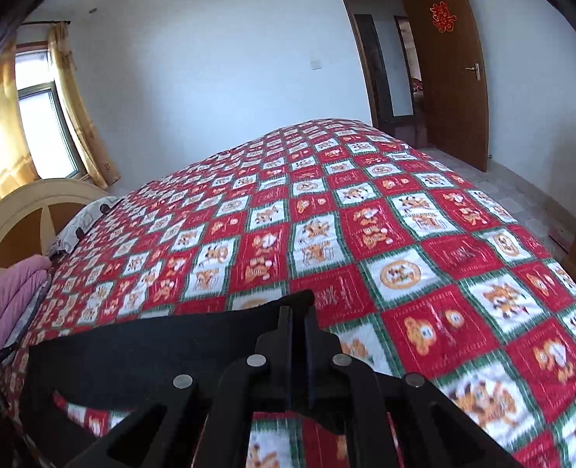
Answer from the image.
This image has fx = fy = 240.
Prompt: Find the distance between the surface at (x=261, y=52) and the camera. Give it in centimeters. Number only.
Response: 169

Prompt: Find the distance between the surface at (x=287, y=104) and the camera. Give it in centimeters. Number only.
Response: 200

Prompt: Find the distance between the surface at (x=406, y=95) and the camera. Give it in centimeters. Number only.
Response: 326

Prompt: Find the distance between the surface at (x=437, y=291) and the camera. Give it in centimeters. Number only.
Response: 22

